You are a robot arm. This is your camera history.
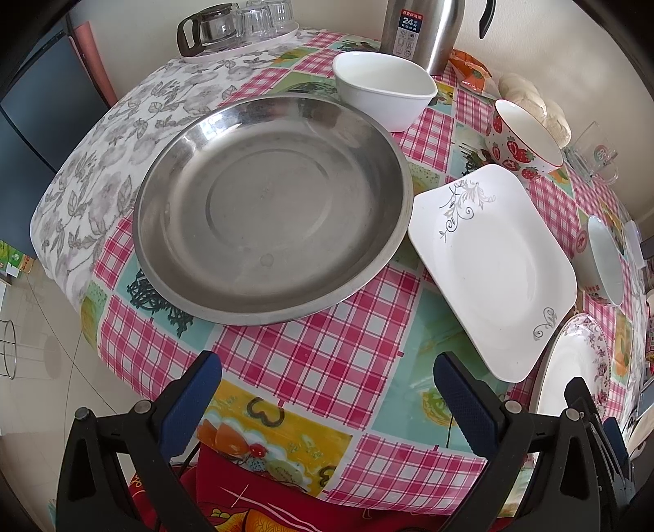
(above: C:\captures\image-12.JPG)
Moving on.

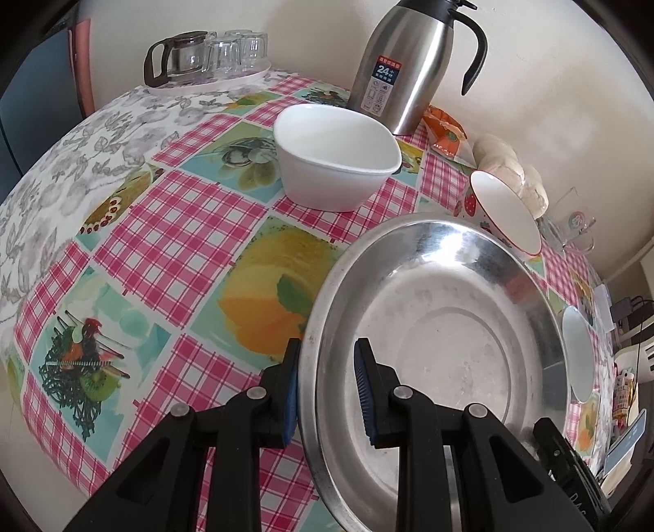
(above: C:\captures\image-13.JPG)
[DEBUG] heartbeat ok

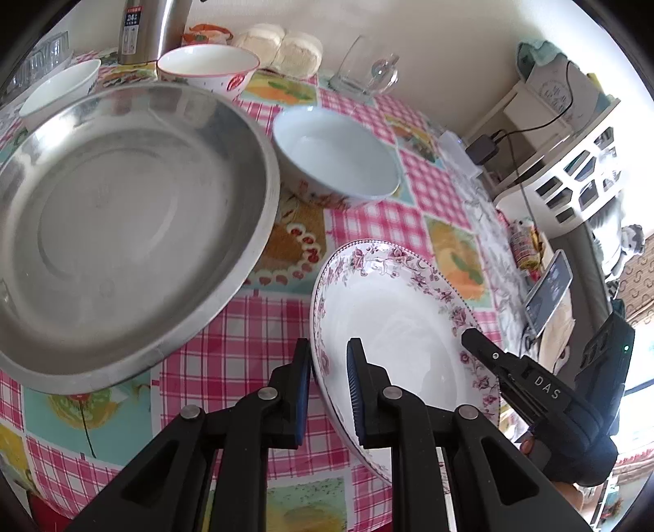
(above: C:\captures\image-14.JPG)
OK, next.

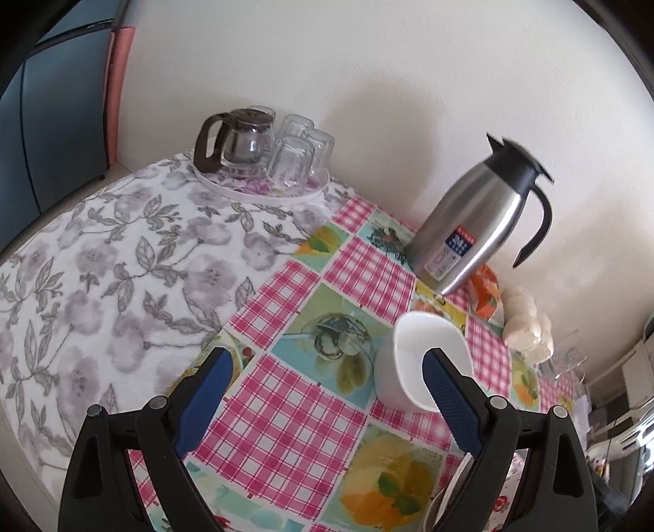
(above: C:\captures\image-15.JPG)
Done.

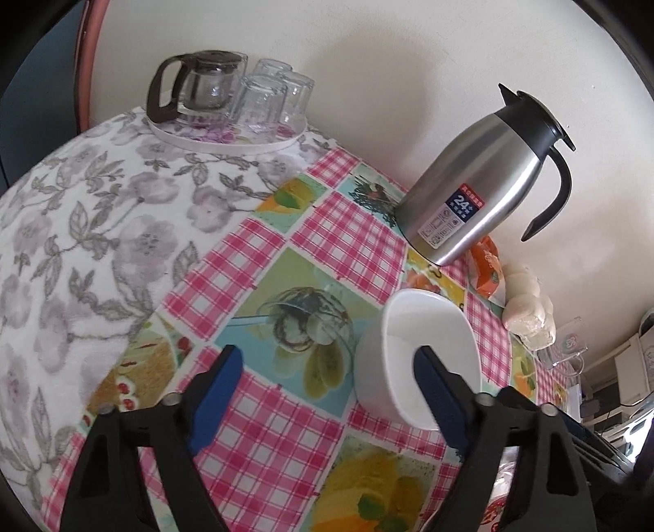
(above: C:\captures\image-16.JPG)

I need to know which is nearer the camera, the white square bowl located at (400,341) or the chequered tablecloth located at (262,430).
the chequered tablecloth

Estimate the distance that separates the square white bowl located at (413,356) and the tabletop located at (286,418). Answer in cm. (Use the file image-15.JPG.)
about 17.3 centimetres

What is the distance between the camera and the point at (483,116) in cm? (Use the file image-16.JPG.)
about 28.8 centimetres

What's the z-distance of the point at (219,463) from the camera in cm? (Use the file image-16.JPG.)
about 12.4 centimetres

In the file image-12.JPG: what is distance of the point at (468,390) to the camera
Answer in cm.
about 7.3 centimetres

